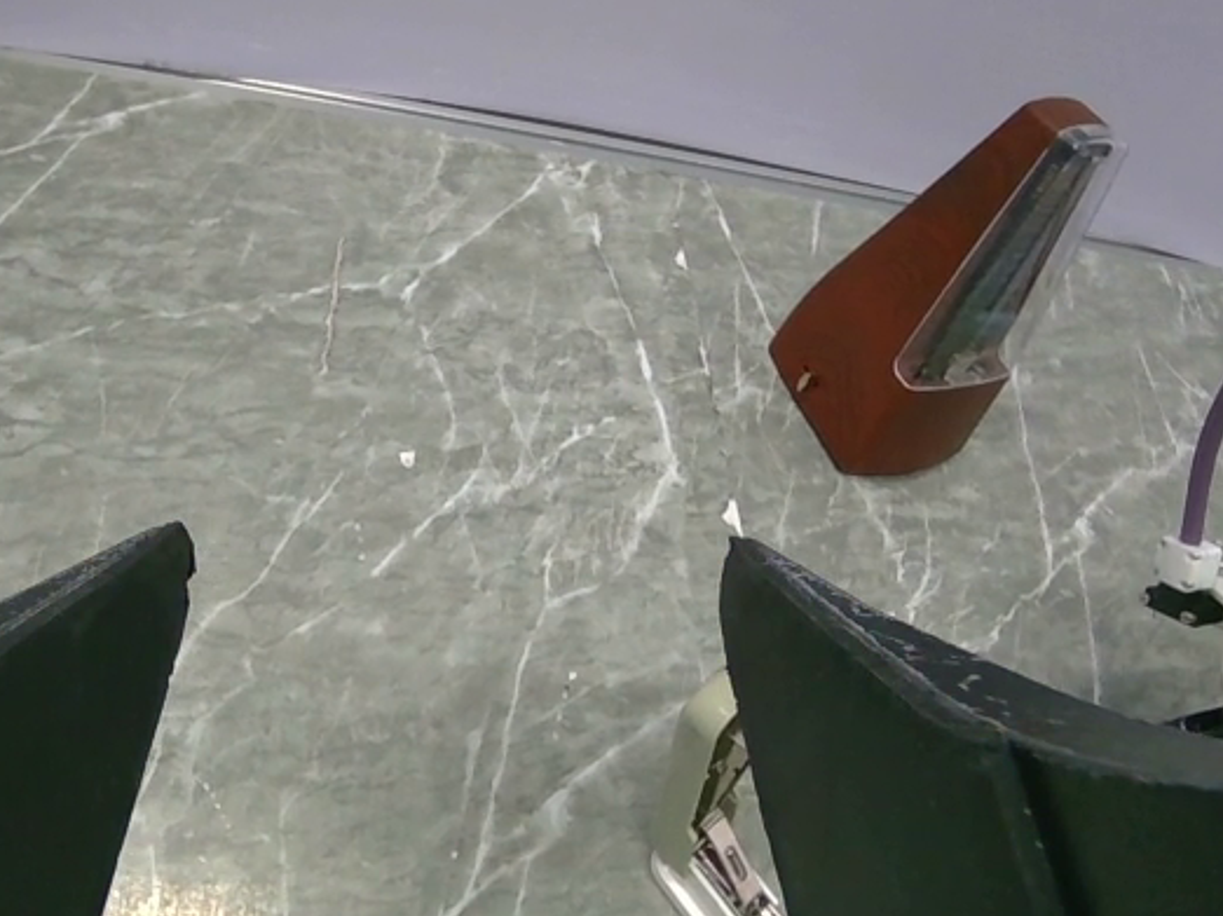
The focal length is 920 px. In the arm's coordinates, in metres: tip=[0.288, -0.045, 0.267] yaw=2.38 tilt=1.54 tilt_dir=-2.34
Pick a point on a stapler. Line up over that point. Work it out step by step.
Stapler: pixel (722, 889)
Going straight down, the gripper lands at: (314, 890)
Gap right in the picture ≈ 0.156 m
Gap up in the picture ≈ 0.006 m
Picture right, in the arm's axes = (cos(yaw), sin(yaw)) = (cos(2.38), sin(2.38)) = (-0.724, 0.690)
Picture up, in the arm's axes = (-sin(yaw), cos(yaw)) = (-0.690, -0.724)
Move = gap right × picture right + gap up × picture up = 0.156 × (-0.724, 0.690) + 0.006 × (-0.690, -0.724) = (-0.117, 0.103) m
Target = tip + move = (0.288, -0.045) + (-0.117, 0.103) = (0.171, 0.058) m
Distance to move = √((-0.117)² + 0.103²) = 0.156 m
Lined up before the move (within 0.02 m)? 0.156 ≥ 0.02, so no
